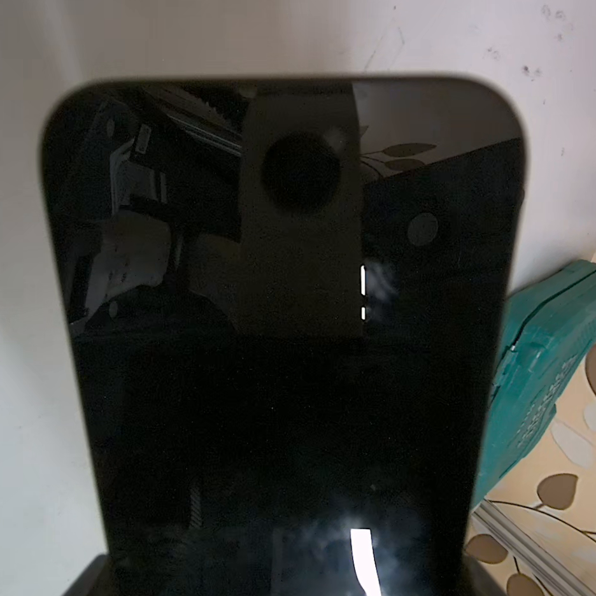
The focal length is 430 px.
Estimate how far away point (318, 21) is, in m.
0.142
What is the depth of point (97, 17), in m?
0.104
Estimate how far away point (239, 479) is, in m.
0.080
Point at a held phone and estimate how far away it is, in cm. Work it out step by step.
Position in the image: (270, 386)
Opposite edges: (80, 398), (489, 398)
Size in the image = 489 − 80 = 409 px
Physical size ≈ 7.2 cm
Distance = focal length × physical size / size in the image = 430 × 7.2 / 409 = 7.6 cm
